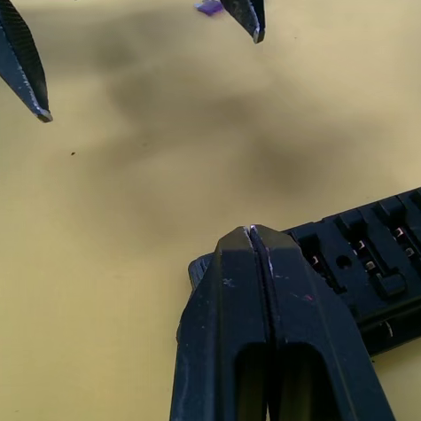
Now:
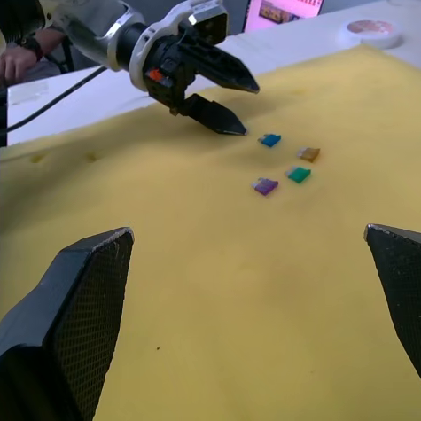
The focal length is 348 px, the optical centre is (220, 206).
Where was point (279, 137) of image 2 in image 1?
out of view
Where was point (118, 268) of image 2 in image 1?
on the gripper
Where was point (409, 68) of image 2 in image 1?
out of view
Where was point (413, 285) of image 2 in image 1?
on the gripper
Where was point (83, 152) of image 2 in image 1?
out of view
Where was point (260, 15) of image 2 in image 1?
out of view
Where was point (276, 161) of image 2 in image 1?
out of view
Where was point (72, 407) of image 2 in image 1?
on the gripper
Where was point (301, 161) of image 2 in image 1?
out of view
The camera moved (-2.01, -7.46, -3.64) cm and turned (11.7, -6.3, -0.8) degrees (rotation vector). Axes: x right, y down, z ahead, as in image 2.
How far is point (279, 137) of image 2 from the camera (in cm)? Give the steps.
In image 1: out of view, so can't triangulate
Depth by eye ≈ 35.6 cm
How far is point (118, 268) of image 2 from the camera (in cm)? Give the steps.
In image 1: it moves with the camera, so can't triangulate
Depth by eye ≈ 9.0 cm
